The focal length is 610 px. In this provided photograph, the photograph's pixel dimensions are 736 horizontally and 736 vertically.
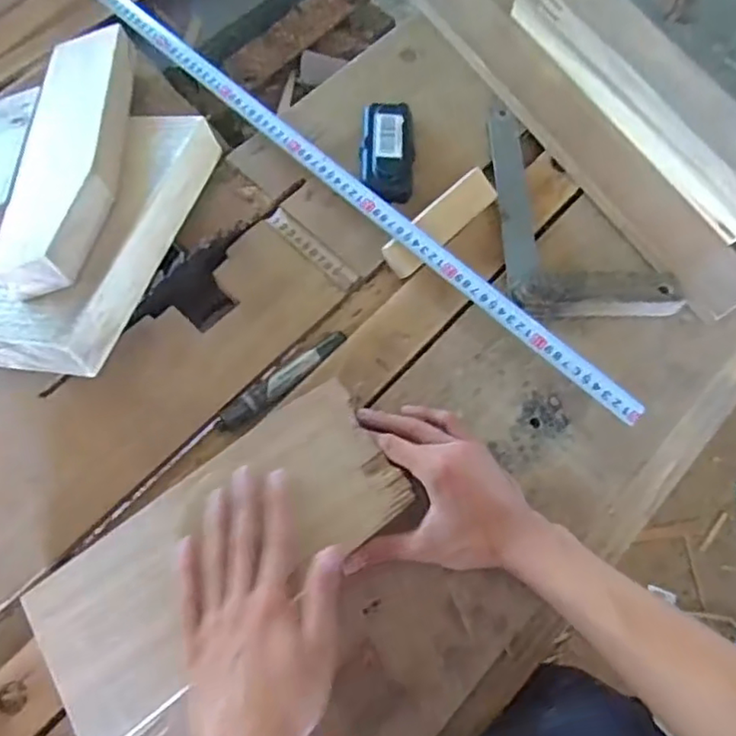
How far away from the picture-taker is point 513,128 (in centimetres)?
62.2

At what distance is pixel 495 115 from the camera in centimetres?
62.7

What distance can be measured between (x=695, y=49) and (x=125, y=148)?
1.812 metres

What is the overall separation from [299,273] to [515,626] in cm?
35.5

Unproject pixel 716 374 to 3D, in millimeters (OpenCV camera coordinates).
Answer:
(307, 6, 537)

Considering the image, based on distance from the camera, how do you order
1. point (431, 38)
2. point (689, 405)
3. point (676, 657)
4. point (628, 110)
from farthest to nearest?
1. point (431, 38)
2. point (628, 110)
3. point (689, 405)
4. point (676, 657)

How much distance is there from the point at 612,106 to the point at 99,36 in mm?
526

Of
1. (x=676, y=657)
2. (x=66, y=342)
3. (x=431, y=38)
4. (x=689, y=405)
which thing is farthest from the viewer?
(x=431, y=38)

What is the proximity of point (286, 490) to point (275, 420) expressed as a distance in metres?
0.058

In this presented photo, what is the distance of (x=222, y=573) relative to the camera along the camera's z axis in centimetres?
42.1

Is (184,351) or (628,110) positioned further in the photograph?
(628,110)

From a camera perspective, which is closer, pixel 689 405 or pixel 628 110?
pixel 689 405

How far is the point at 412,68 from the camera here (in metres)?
0.647

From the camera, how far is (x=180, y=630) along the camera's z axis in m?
0.410

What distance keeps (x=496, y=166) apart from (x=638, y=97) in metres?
0.144

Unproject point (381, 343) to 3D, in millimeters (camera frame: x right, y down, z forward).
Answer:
(12, -22, 543)

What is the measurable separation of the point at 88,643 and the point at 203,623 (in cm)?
8.1

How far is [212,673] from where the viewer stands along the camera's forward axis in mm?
385

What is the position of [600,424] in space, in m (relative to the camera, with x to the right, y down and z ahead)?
(0.199, 0.048, 0.520)

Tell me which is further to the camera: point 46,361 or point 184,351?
point 184,351

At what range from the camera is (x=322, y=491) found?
452mm

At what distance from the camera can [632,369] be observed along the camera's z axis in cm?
53.7

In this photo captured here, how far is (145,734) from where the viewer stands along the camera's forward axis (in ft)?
1.419
